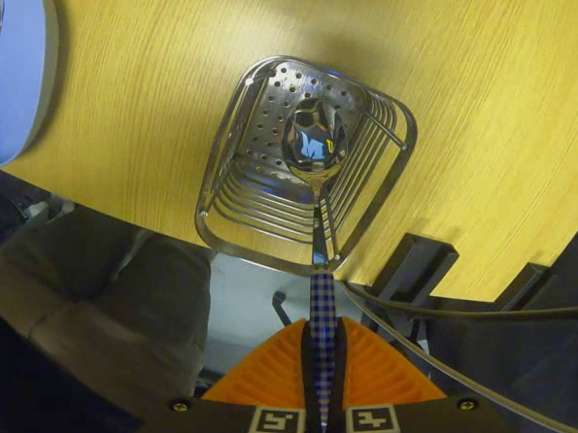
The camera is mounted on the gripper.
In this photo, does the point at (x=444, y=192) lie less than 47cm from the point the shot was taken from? yep
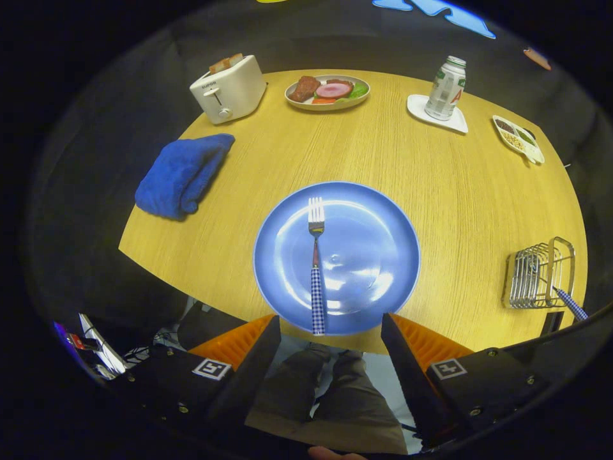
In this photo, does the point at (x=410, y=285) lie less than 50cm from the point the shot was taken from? yep
